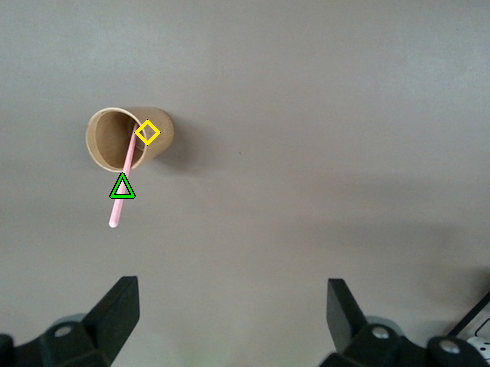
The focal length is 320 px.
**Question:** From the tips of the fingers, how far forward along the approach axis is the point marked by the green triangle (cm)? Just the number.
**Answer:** 22.4

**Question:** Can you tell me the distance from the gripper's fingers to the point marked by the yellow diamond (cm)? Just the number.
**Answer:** 30.0

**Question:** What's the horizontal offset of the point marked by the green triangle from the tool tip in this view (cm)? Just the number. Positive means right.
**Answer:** -14.9

